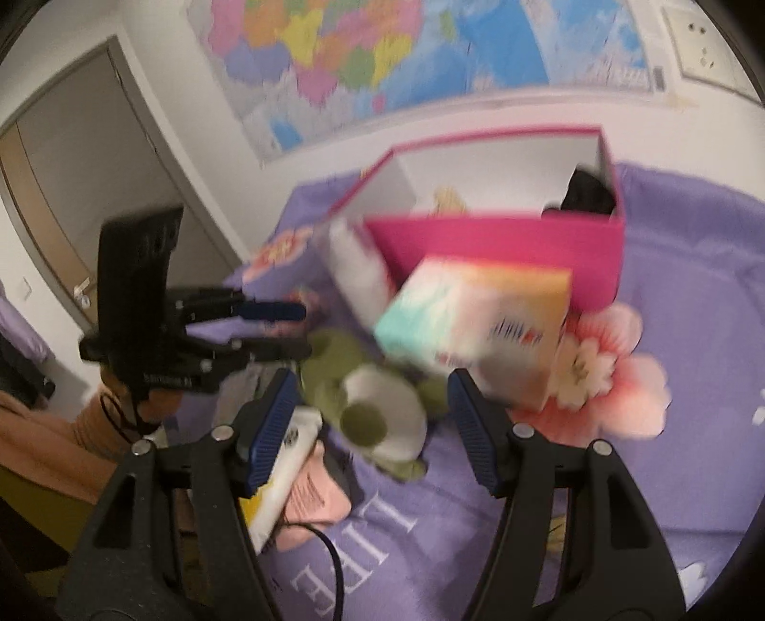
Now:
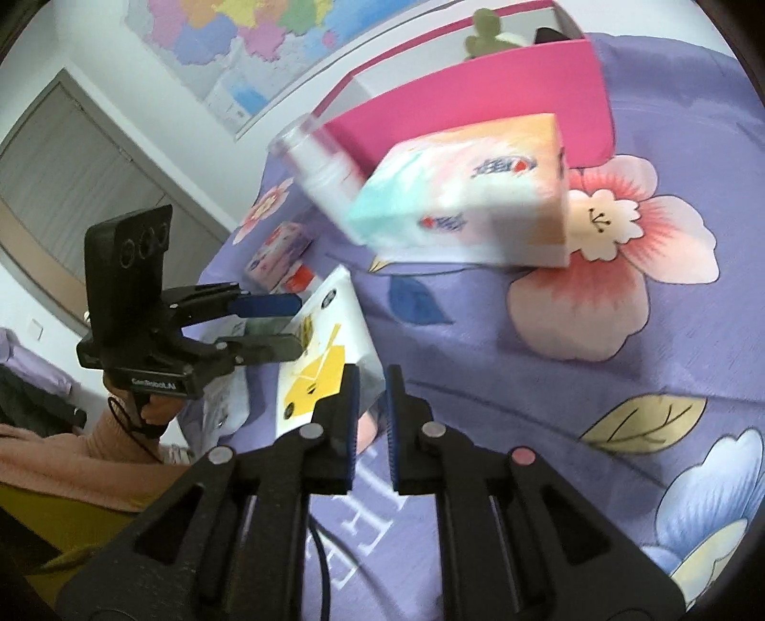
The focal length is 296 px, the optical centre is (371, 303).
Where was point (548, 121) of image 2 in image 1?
[564, 285]
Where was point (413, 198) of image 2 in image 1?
[436, 335]
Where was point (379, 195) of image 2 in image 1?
[407, 322]
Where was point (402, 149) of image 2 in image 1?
[432, 274]
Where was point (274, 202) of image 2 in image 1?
[289, 249]
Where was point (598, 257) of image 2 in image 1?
[569, 405]
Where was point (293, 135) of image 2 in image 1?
[339, 233]
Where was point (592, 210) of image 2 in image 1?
[576, 359]
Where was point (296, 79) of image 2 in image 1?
[336, 131]
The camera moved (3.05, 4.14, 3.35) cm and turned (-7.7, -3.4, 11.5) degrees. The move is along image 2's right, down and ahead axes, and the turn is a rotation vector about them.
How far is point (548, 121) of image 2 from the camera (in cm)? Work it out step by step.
Match in image 1: (564, 285)
Lens distortion: too large to triangulate
Estimated depth ≈ 11.9 cm
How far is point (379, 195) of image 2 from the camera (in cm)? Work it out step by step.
Match in image 1: (407, 322)
Lens distortion: small
With the camera's turn undone = (407, 322) rotated by (7.7, 3.4, -11.5) degrees = (424, 273)
Disparity in y = 273 - 195 = 78 px
Pixels from centre = 273 - 303 = -30 px
Depth = (focal length × move down - pixels from centre × move ahead) / disparity = (296 × 4.14 - (-30) × 3.35) / 78 = (1225.44 - (-100.5)) / 78 = 1325.94 / 78 = 17.0 cm
